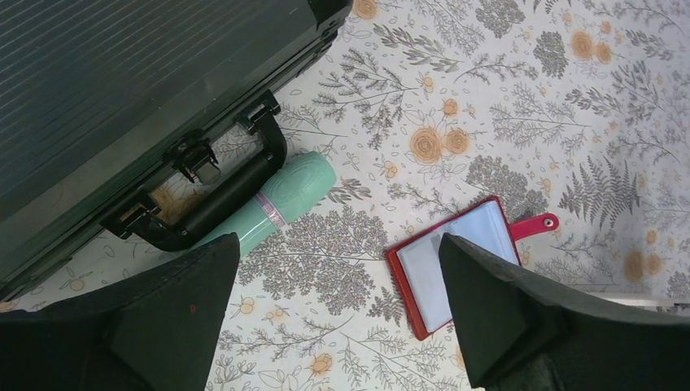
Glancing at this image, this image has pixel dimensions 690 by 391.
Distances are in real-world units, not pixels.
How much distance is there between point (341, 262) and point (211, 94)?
0.660 feet

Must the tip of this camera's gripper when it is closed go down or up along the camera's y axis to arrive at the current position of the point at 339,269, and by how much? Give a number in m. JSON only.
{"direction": "down", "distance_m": 0.050}

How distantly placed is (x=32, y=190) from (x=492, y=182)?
0.41 metres

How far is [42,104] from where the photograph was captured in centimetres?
18.1

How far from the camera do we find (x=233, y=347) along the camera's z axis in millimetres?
312

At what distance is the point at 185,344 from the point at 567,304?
0.10 meters

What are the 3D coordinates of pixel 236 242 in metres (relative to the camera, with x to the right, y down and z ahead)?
(-0.046, 0.018, 0.144)

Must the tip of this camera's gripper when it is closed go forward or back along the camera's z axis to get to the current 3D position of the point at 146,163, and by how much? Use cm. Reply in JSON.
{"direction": "forward", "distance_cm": 6.6}

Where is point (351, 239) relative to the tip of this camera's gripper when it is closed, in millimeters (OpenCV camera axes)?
(7, 22, 202)

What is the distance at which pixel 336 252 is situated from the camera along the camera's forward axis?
0.35 m

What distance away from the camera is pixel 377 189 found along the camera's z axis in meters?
0.36

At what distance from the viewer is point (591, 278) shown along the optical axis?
0.46 m

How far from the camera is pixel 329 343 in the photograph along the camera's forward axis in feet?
1.12

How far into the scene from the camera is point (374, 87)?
1.199 ft

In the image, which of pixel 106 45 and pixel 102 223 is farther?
pixel 102 223

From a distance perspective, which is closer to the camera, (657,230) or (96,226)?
(96,226)

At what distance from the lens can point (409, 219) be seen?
373 millimetres

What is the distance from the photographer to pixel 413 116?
37.9cm

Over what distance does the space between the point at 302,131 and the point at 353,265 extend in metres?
0.14

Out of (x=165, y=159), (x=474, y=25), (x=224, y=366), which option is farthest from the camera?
(x=474, y=25)

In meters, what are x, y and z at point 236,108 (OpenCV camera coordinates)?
(-0.082, -0.067, 0.260)

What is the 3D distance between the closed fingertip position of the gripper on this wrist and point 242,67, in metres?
0.13

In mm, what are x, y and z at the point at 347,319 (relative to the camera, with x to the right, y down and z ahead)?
(0, 119, 347)

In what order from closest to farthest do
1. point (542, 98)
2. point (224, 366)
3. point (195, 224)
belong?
point (195, 224), point (224, 366), point (542, 98)

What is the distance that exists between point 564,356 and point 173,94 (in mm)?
214

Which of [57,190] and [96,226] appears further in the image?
[96,226]

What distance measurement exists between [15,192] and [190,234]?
0.12 meters
